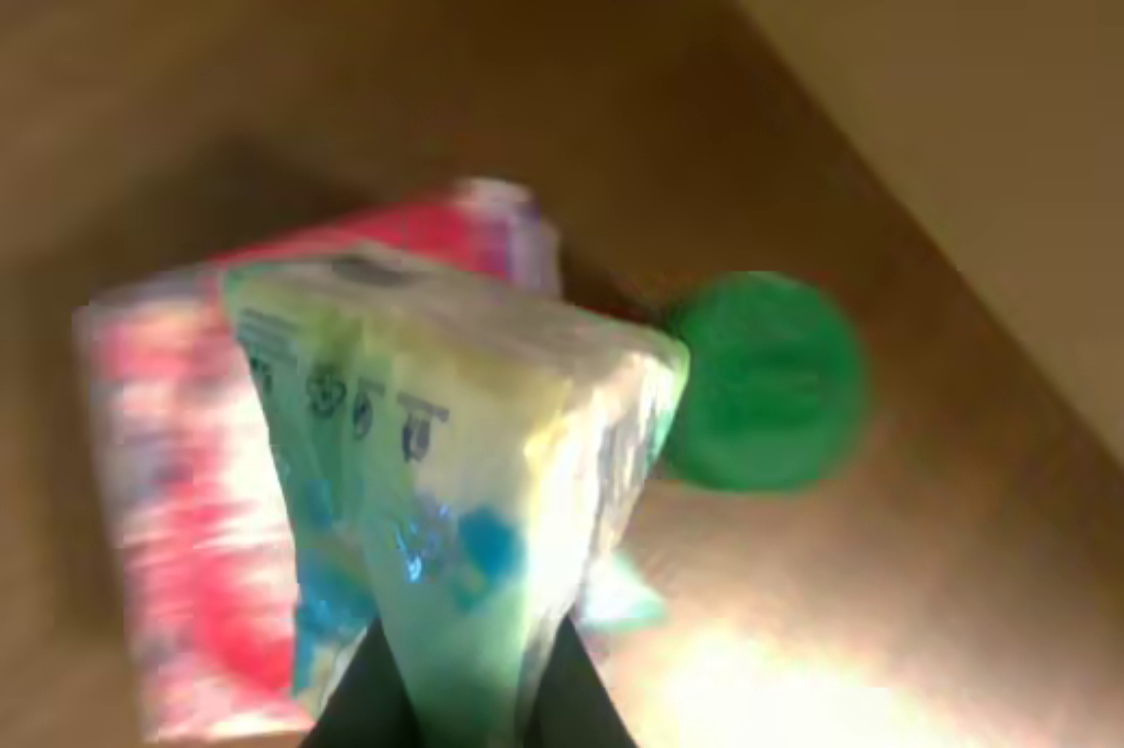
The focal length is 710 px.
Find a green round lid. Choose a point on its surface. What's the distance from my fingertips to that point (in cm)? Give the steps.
Where the fingertips would meet: at (463, 639), depth ≈ 9.5 cm
Green round lid: at (764, 384), depth ≈ 21.2 cm
Forward = object depth - fingertip depth = 21.2 - 9.5 = 11.7 cm
Right of the fingertips ≈ 9.1 cm
Down from the fingertips ≈ -3.4 cm
Total distance = √(forward² + right² + down²) = √(11.7² + 9.1² + (-3.4)²) = 15.2 cm
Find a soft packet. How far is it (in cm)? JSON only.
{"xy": [452, 471], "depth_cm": 6.6}
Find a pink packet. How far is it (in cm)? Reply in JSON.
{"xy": [179, 534], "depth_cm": 18.9}
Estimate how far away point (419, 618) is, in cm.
6.9
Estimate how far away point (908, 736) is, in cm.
30.5
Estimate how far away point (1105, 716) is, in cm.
33.3
